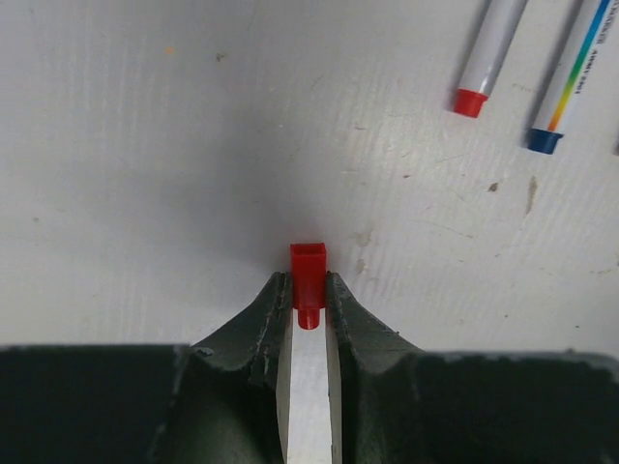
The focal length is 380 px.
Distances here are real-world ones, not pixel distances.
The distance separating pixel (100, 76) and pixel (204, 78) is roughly 3.3 centimetres.
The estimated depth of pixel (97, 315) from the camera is 15.2 centimetres.
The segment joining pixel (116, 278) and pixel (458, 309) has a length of 14.2 centimetres.
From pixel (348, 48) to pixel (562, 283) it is 13.4 centimetres.
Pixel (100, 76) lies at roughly 12.2 centimetres from the camera.
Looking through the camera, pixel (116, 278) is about 14.7 centimetres away.
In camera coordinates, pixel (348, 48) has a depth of 12.5 centimetres.
